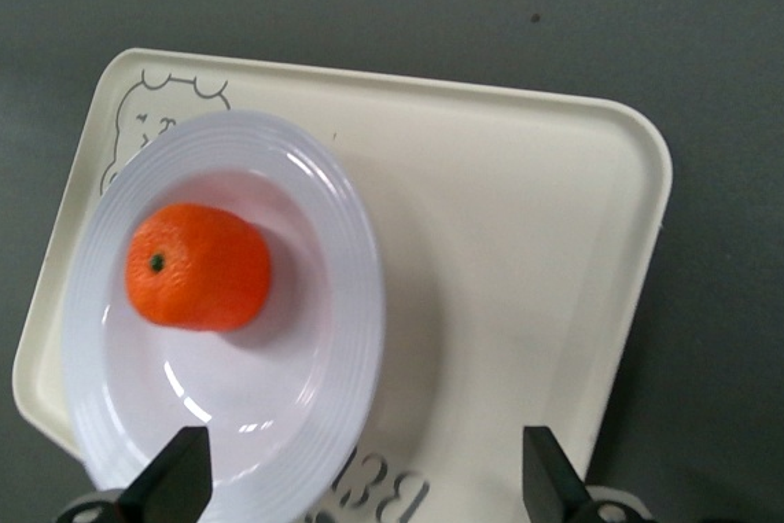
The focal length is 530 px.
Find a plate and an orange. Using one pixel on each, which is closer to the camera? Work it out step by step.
Plate: pixel (223, 393), depth ≈ 30.4 cm
Orange: pixel (198, 268), depth ≈ 25.4 cm
Compare the depths: 25.4 < 30.4
Closer to the camera: orange
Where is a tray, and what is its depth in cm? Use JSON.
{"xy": [525, 269], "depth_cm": 23.6}
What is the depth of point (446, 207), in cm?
25.7
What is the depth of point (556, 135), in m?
0.237
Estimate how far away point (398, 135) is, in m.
0.274
